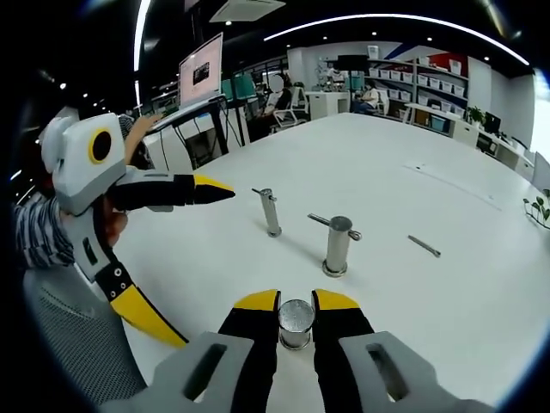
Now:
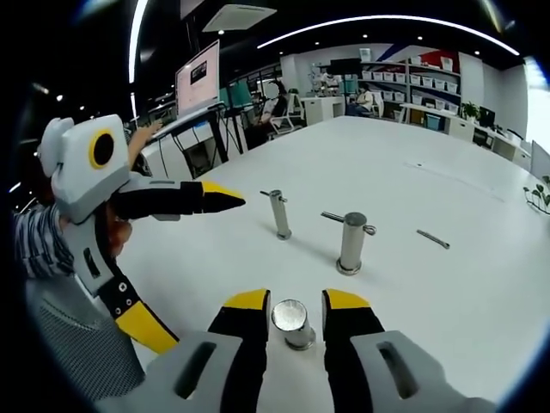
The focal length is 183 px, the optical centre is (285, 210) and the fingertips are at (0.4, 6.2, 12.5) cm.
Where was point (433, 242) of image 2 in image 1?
[423, 249]
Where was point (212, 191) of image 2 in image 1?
[203, 183]
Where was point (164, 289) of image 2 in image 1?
[159, 276]
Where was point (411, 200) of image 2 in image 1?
[405, 203]
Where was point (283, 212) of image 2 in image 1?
[273, 210]
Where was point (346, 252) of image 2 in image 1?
[332, 255]
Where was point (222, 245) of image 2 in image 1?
[213, 239]
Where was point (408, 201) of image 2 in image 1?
[402, 205]
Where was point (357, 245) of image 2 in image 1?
[343, 249]
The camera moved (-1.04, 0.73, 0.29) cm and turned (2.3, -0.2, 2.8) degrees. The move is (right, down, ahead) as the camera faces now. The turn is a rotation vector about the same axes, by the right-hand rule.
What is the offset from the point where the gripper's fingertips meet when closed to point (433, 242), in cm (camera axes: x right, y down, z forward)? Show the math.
Same point in image 1: (423, 249)
Lens distortion: too large to triangulate
Depth ≈ 17.2 cm
Right of the camera ≈ 18.6 cm
Down from the camera ≈ 4.0 cm
Offset = (right, down, depth) - fingertips = (18.6, 4.0, 17.2) - (0.4, 6.2, 12.5) = (18.2, -2.2, 4.7) cm
Between the fingers? no
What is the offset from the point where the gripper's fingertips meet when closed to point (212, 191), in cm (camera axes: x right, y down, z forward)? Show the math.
Same point in image 1: (203, 183)
Lens distortion: small
Without the rotation = (203, 183) rotated by (-2.3, 0.2, -2.8) degrees = (203, 194)
Shift in x = 203 - 212 = -9 px, too small to triangulate
Depth ≈ 16.8 cm
Right of the camera ≈ -7.2 cm
Down from the camera ≈ -1.9 cm
Offset = (right, down, depth) - fingertips = (-7.2, -1.9, 16.8) - (0.4, 6.2, 12.5) = (-7.6, -8.1, 4.3) cm
Between the fingers? no
